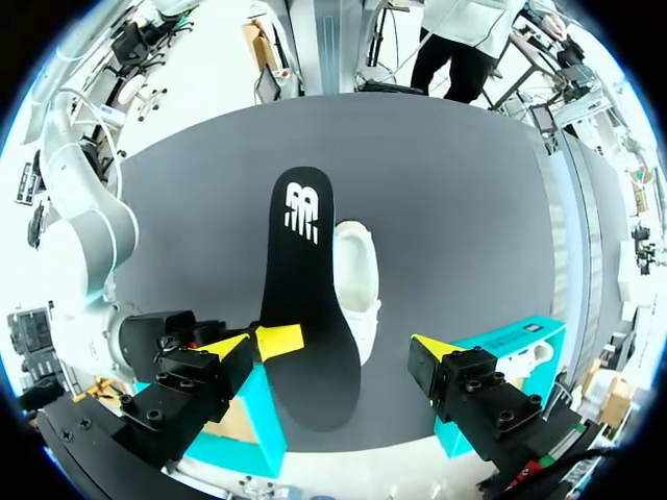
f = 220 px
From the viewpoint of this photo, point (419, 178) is 45.7 cm away.
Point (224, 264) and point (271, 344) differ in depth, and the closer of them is point (271, 344).
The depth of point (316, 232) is 19.2 cm.
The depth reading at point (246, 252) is 46.1 cm.
